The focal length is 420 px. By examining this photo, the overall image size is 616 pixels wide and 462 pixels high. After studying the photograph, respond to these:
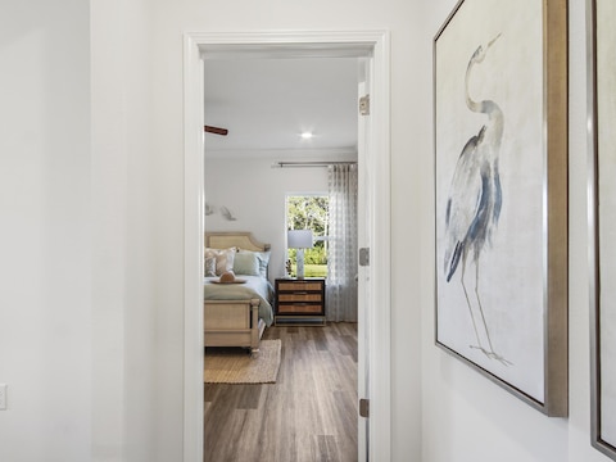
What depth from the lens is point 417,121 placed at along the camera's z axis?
1.86 meters

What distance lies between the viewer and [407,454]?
1.84 m

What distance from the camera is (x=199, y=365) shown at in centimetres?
182

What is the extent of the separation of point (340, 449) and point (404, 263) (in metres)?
1.30

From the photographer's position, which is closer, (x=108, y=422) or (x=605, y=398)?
(x=605, y=398)

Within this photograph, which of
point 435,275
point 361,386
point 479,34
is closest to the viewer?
point 479,34

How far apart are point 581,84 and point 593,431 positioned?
0.63 metres

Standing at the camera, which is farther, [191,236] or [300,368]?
[300,368]

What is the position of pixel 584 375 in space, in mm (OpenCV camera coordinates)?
(514, 270, 828)

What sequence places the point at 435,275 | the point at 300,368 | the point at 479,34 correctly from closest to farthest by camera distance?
the point at 479,34, the point at 435,275, the point at 300,368

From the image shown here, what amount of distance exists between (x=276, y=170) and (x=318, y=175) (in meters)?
0.65

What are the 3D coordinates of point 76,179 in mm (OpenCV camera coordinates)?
(-1027, -230, 1817)

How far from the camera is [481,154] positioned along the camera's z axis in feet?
3.87

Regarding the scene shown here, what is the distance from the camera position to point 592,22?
76 centimetres

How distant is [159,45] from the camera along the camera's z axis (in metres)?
1.80

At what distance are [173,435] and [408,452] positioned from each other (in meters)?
1.01

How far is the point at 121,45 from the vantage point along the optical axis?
1396 mm

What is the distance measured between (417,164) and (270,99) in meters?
2.51

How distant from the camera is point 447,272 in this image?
143 centimetres

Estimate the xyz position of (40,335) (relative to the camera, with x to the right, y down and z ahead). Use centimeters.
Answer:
(-119, 47, 182)

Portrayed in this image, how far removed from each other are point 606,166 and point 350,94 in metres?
3.42

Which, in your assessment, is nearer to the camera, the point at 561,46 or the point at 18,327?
the point at 561,46

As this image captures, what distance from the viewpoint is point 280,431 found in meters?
2.68
